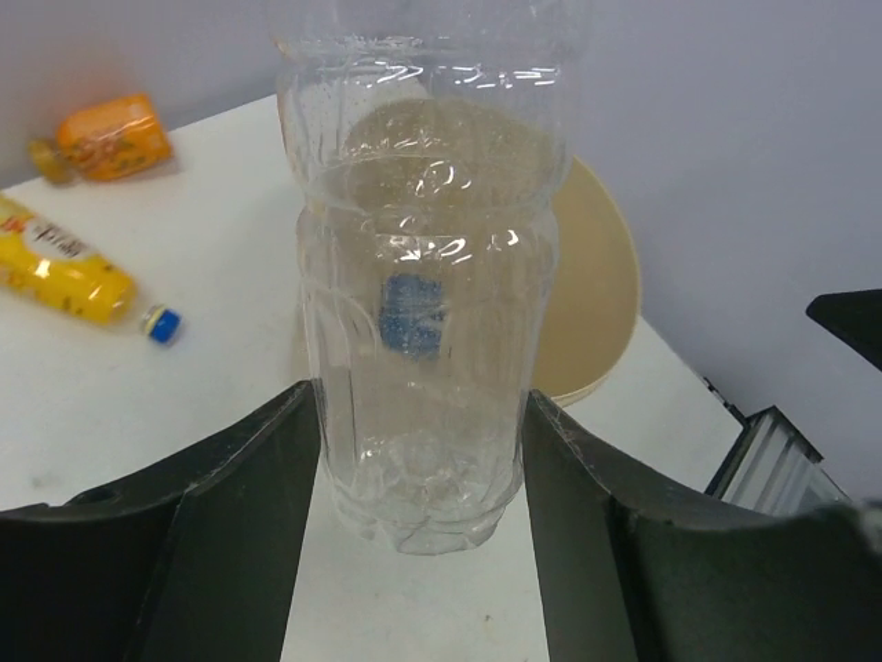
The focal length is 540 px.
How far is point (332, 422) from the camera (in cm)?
15.1
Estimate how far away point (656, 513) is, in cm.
6.6
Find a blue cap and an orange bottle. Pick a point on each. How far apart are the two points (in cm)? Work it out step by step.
Blue cap: at (167, 323), depth ≈ 47.1 cm
Orange bottle: at (115, 138), depth ≈ 49.3 cm
Gap across the image ≈ 18.1 cm
Depth gap = 49.3 − 47.1 = 2.2 cm
Total distance = √(gap across the image² + depth gap²) = √(18.1² + 2.2²) = 18.2 cm
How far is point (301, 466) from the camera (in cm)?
12.6
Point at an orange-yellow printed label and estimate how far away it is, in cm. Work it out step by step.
Position in the image: (47, 265)
Edges: (37, 299), (73, 235)
Span in pixels = √((73 − 37)² + (299 − 235)²) = 73 px
True span ≈ 5.9 cm
Depth = focal length × true span ÷ span in pixels = 540 × 5.9 ÷ 73 = 43.6 cm
